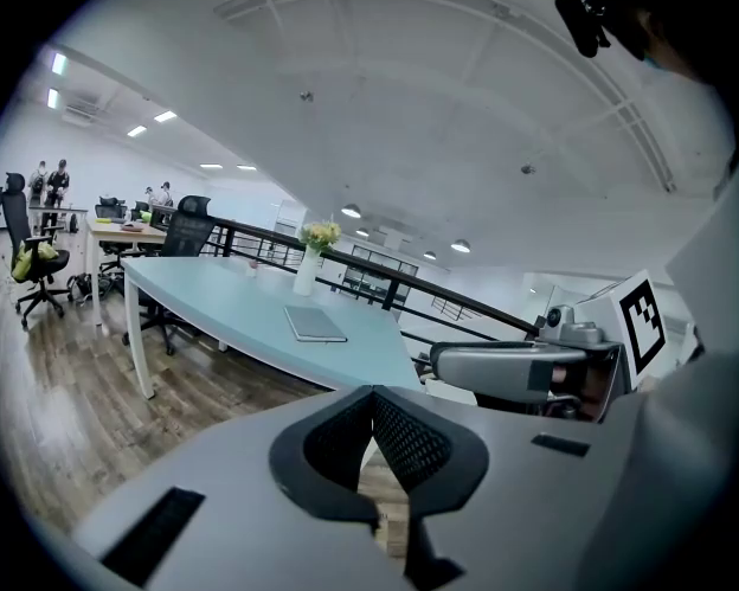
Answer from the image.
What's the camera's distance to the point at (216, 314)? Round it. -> The point at (216, 314) sits 39 cm from the camera.
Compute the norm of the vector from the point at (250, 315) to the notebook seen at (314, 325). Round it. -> The vector from the point at (250, 315) to the notebook seen at (314, 325) has a length of 19 cm.
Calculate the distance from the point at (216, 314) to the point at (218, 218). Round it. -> The estimated distance from the point at (218, 218) to the point at (216, 314) is 138 cm.
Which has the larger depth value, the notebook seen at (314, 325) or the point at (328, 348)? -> Of the notebook seen at (314, 325) and the point at (328, 348), the one sitting further away is the notebook seen at (314, 325).
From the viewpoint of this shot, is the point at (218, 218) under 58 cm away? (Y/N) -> N.
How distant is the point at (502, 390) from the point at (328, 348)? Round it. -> The 3D distance between the point at (328, 348) and the point at (502, 390) comes to 42 cm.
